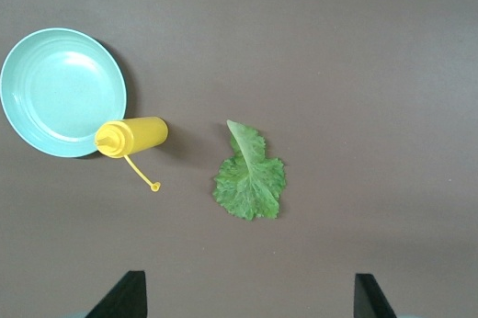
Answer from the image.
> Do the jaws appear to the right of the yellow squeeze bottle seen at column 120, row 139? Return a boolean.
true
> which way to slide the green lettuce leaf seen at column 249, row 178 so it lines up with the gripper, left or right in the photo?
right
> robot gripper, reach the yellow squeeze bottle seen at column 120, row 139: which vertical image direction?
up
